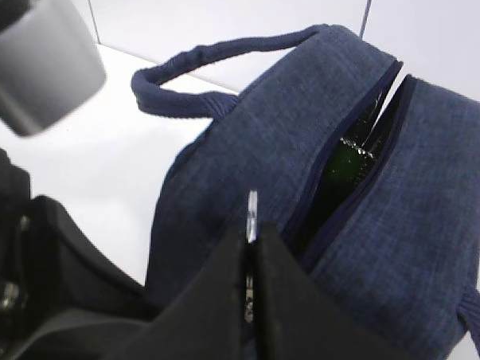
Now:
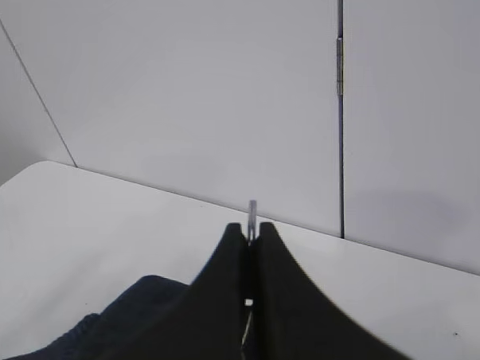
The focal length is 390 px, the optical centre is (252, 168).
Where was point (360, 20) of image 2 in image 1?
out of view
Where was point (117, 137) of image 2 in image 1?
[155, 16]
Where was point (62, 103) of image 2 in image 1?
out of view
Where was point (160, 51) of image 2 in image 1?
out of view
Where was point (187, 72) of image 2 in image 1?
out of view
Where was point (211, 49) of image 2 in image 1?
out of view
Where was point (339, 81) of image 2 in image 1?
out of view
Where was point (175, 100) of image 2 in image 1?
out of view
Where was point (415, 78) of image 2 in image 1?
out of view
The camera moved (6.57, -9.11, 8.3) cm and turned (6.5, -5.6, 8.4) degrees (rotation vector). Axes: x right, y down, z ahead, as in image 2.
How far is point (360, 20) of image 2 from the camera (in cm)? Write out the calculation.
Match in image 1: out of view, so can't triangulate
Depth ≈ 26.7 cm
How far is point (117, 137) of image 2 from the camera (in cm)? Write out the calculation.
Match in image 1: (155, 16)
Lens distortion: small
Corrected for the turn = (155, 16) rotated by (-6.5, 5.6, -8.4) degrees = (180, 79)
Parallax in x = 180 - 117 = 63 px
Pixels from centre = 180 - 252 = -72 px
Depth = (focal length * move right - pixels from centre * move ahead) / parallax = (390 * 6.57 - (-72) * 8.3) / 63 = (2562.3 - (-597.6)) / 63 = 3159.9 / 63 = 50.2 cm
